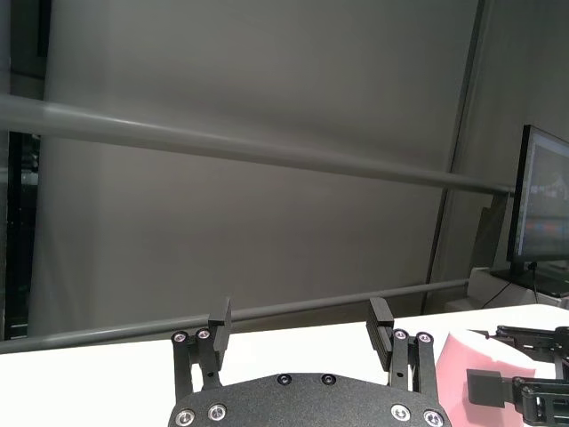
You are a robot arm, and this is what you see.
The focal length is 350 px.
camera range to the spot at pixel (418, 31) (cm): 115
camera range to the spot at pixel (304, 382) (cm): 11
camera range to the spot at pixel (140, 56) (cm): 71
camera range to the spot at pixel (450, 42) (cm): 125
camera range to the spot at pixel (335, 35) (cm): 97
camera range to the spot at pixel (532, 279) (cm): 111
